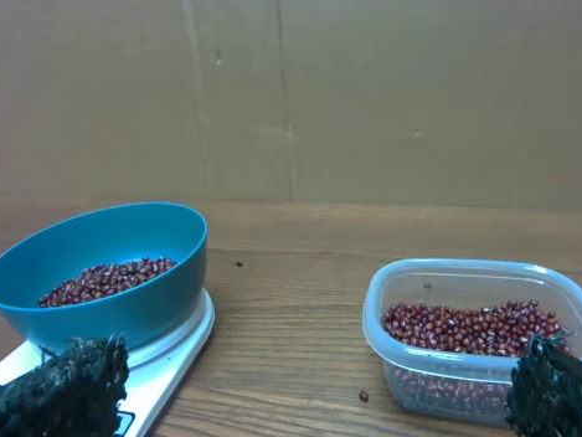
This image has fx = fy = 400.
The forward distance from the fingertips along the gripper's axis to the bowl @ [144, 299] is one hundred fifty-seven millimetres.
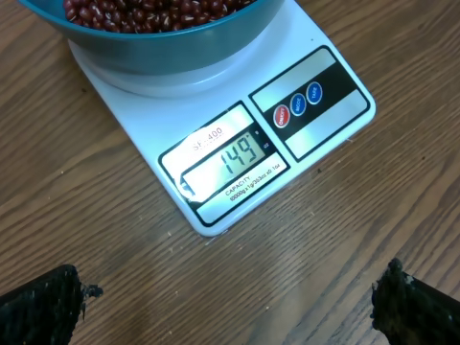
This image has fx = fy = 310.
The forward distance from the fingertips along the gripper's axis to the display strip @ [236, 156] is one hundred seventeen millimetres.
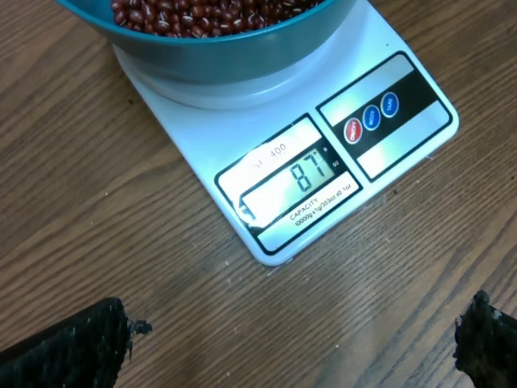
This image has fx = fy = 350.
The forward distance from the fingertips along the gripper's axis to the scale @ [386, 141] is one hundred thirty-two millimetres.
